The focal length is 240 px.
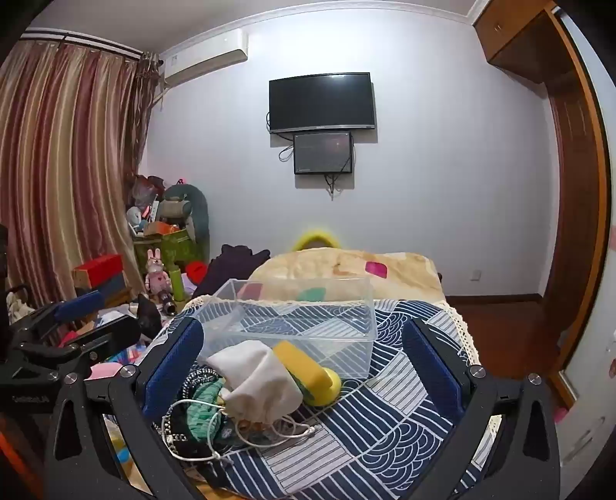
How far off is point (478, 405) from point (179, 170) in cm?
224.8

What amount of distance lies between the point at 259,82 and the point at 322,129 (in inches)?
26.54

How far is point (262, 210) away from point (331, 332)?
1509mm

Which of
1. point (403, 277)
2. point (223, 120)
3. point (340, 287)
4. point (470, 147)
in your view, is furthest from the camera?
point (223, 120)

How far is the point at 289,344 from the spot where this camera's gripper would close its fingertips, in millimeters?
130

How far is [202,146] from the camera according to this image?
1713 mm

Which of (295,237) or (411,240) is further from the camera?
(295,237)

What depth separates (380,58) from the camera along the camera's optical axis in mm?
1224

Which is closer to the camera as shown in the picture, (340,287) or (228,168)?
(340,287)

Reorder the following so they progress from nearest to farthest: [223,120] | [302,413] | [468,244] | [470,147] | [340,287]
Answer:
[302,413]
[340,287]
[470,147]
[468,244]
[223,120]

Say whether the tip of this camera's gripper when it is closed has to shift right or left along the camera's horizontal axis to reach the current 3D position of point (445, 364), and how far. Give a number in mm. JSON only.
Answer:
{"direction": "right", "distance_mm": 52}

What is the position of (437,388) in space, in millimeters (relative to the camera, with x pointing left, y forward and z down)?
(-53, 70, 52)

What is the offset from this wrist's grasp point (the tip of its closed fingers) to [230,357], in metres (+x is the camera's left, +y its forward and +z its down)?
(0.062, 0.057, 0.052)

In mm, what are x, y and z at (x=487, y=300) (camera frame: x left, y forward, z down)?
(-1570, 1524, 385)

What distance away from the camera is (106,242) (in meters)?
1.398

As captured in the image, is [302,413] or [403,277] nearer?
[302,413]

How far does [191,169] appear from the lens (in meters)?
1.790

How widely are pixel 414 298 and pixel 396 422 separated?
0.569 m

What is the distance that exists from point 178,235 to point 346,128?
1413 mm

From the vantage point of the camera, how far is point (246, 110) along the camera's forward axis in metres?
1.561

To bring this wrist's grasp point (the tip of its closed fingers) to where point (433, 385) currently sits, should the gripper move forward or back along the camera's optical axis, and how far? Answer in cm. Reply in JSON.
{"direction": "back", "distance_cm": 5.5}

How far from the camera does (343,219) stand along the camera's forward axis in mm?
1651

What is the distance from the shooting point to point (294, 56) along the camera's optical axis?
1.352 m

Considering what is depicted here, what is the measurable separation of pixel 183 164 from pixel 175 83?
889 mm

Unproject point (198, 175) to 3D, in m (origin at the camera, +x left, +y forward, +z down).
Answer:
(0.860, 1.791, -0.669)

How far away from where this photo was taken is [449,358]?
72 mm

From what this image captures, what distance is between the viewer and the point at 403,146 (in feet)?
4.603
